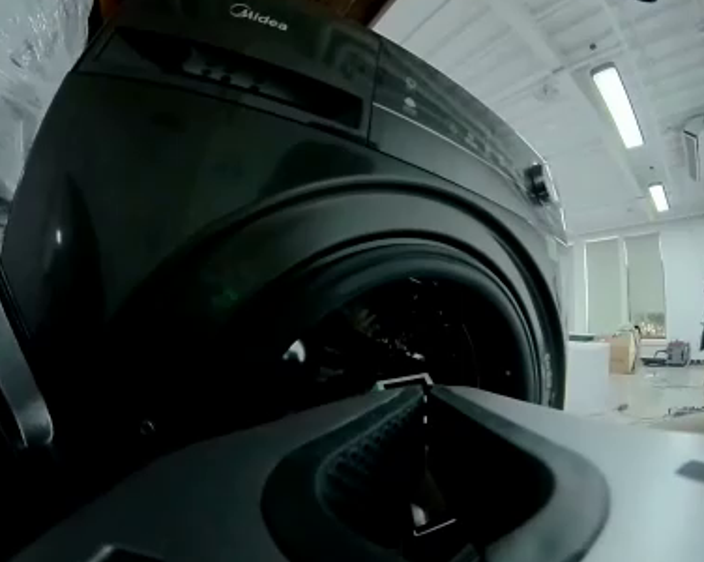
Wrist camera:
am i right that the surface at x=588, y=154 is further from camera than the surface at x=586, y=118
Answer:
Yes
Is the surface at x=570, y=73 more remote from the camera than the surface at x=626, y=137?
Answer:
No
Find the depth of the surface at x=281, y=203. Answer in m.
Answer:
0.16 m
Range to the surface at x=637, y=165 in m?
Answer:
2.21 m
What is the depth value of the surface at x=542, y=87 in m?
Answer:
1.75 m
